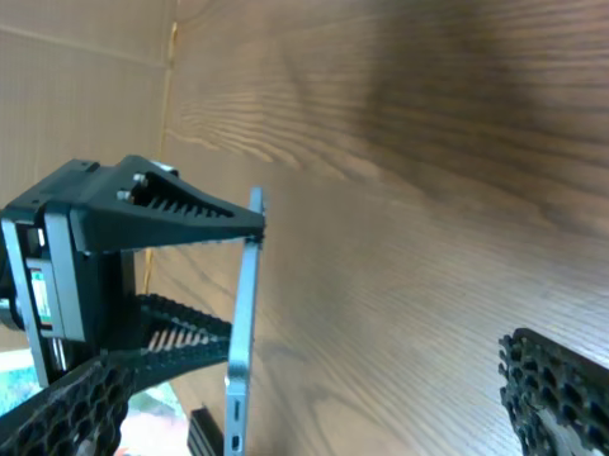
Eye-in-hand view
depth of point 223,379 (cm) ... 56.2
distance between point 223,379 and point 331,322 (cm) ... 26.1
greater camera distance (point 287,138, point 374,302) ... point 287,138
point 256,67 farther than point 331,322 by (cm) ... 13.0
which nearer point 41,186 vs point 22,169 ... point 41,186
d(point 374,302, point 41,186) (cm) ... 24.2
